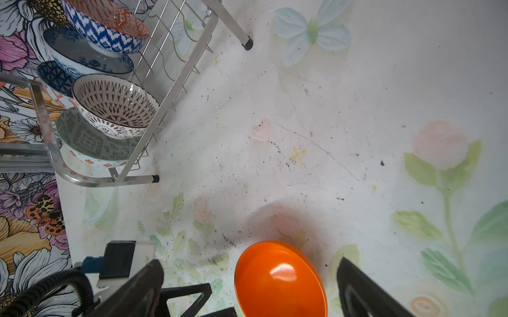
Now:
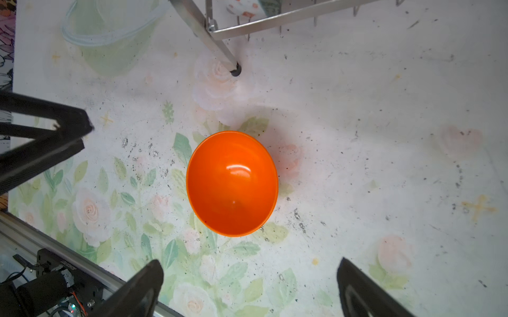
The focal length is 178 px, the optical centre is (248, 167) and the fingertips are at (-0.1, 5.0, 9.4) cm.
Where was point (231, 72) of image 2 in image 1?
[153, 182]
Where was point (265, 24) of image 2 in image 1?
[135, 154]
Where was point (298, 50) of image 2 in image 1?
[174, 147]
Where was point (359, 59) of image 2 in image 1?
[198, 130]
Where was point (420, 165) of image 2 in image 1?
[256, 157]
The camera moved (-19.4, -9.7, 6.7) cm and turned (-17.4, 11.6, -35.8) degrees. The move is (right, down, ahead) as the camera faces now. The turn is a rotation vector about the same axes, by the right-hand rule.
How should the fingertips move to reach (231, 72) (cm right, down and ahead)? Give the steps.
In image 1: (153, 182)
Lens distortion: small
With the camera's turn undone = (153, 182) rotated by (17.4, -11.6, 35.8) degrees = (123, 43)
Shift in x = 123 − 231 = -108 px
Pixels from centre = 123 − 248 = -125 px
Depth = (focal length × move right − pixels from centre × move ahead) ÷ shift = (178 × (-19.4) − (-125) × 6.7) ÷ (-108) = (-3453.2 − (-837.5)) ÷ (-108) = -2615.7 ÷ (-108) = 24.2 cm
Right of the camera ≈ -2.4 cm
Down from the camera ≈ -12.2 cm
From the fingertips = (right, down, depth) − fingertips = (-2.4, -12.2, 24.2) − (-0.1, 5.0, 9.4) = (-2.3, -17.2, 14.8) cm
If I closed now, would that point be between the fingertips? no
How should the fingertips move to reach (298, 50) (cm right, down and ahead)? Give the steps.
In image 1: (174, 147)
Lens distortion: small
With the camera's turn undone = (174, 147) rotated by (17.4, -11.6, 35.8) degrees = (168, 22)
Shift in x = 168 − 298 = -130 px
Pixels from centre = 168 − 248 = -80 px
Depth = (focal length × move right − pixels from centre × move ahead) ÷ shift = (178 × (-19.4) − (-80) × 6.7) ÷ (-130) = (-3453.2 − (-536)) ÷ (-130) = -2917.2 ÷ (-130) = 22.4 cm
Right of the camera ≈ 6.3 cm
Down from the camera ≈ -13.9 cm
From the fingertips = (right, down, depth) − fingertips = (6.3, -13.9, 22.4) − (-0.1, 5.0, 9.4) = (6.4, -18.9, 13.0) cm
If I closed now, would that point be between the fingertips? no
